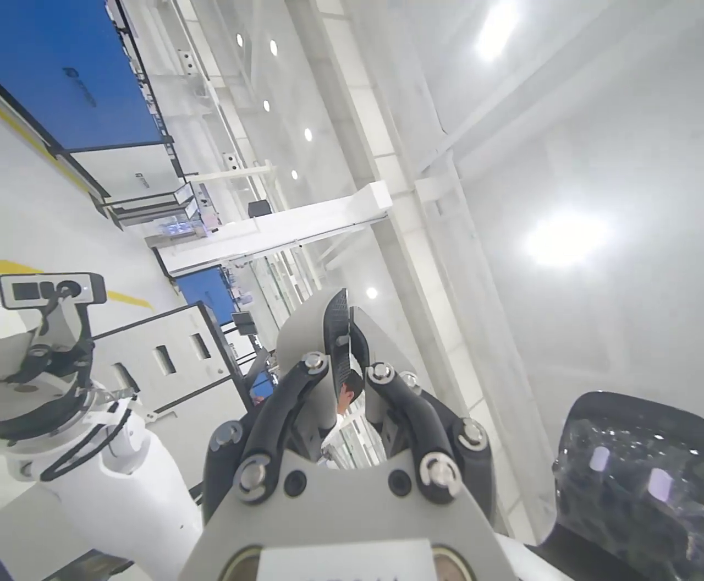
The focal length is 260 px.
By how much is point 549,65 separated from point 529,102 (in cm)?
26.5

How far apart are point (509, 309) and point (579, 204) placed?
3.977ft

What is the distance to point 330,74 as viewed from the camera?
9.982ft

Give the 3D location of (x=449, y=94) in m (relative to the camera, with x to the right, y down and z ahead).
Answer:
(1.026, -2.130, 2.460)

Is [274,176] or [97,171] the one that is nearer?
[97,171]

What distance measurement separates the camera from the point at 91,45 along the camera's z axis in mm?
1411

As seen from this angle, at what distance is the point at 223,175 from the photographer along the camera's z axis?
4024mm

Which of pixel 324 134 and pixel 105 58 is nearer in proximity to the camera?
pixel 105 58

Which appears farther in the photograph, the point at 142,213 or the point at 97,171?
the point at 142,213

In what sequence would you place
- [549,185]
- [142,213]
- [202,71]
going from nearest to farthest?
[549,185] → [142,213] → [202,71]

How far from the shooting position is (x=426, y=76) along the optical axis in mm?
2539

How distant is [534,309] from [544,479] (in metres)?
2.456

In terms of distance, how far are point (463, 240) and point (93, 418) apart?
3.307 metres

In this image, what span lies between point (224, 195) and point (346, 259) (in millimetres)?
2366

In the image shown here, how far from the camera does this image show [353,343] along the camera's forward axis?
0.121 metres

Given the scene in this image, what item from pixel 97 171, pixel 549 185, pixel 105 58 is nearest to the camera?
pixel 105 58

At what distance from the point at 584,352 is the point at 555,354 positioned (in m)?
0.268

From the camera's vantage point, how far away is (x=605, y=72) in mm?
1607

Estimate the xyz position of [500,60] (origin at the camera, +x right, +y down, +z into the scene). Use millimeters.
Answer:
(1310, -2115, 2046)

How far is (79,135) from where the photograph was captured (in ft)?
6.520

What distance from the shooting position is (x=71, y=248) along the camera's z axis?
1.858 m

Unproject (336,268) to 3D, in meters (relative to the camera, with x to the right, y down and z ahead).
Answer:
(-0.166, -0.729, 4.684)

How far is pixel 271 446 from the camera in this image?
68 millimetres
